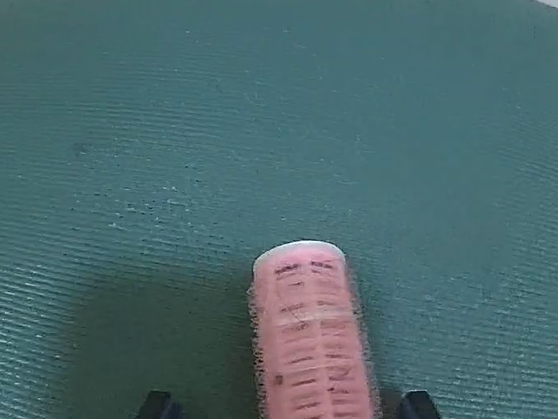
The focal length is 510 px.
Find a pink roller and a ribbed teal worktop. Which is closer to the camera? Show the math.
Pink roller: pixel (321, 392), depth ≈ 11.0 cm
Ribbed teal worktop: pixel (454, 155), depth ≈ 17.2 cm
Depths: 11.0 < 17.2
Closer: pink roller
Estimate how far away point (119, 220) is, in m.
0.150
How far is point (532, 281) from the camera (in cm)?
15.2
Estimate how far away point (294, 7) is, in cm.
19.6
